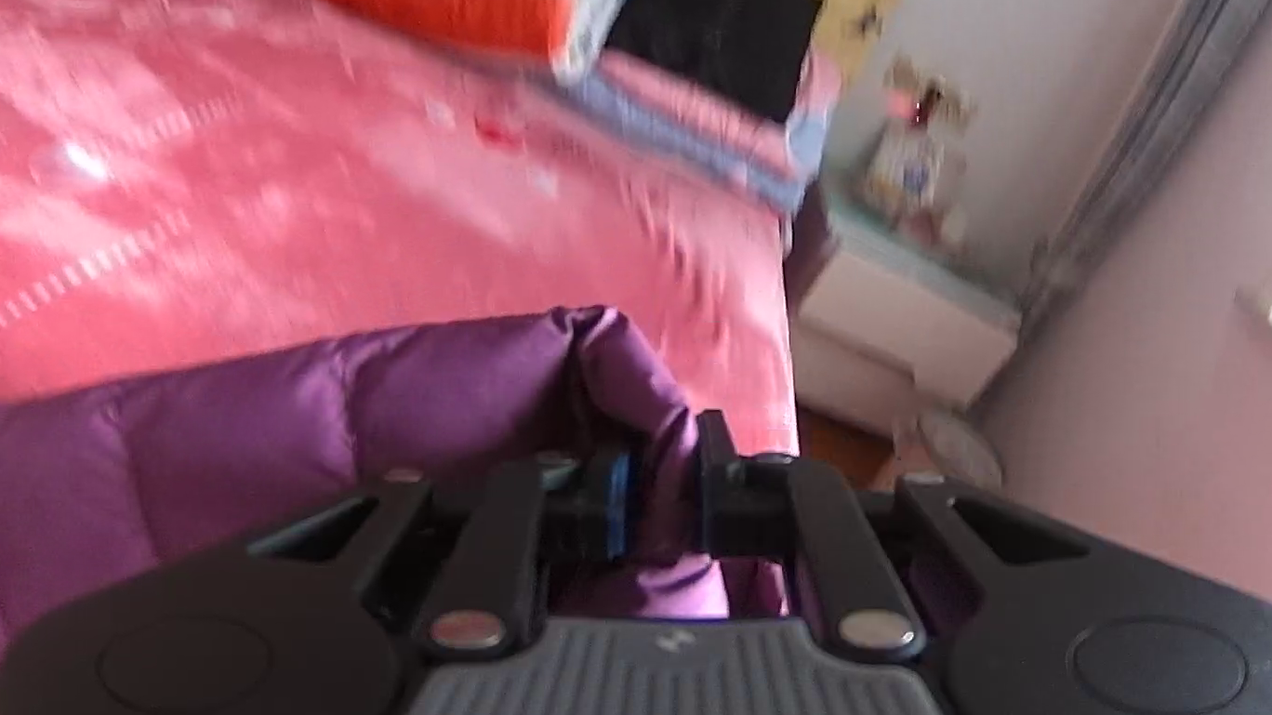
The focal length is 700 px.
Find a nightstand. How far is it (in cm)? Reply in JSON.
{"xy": [892, 332], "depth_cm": 133.6}
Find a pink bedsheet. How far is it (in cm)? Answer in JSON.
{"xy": [184, 160], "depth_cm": 53.6}
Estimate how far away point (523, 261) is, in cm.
71.9
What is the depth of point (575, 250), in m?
0.782
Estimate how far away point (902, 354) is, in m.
1.357
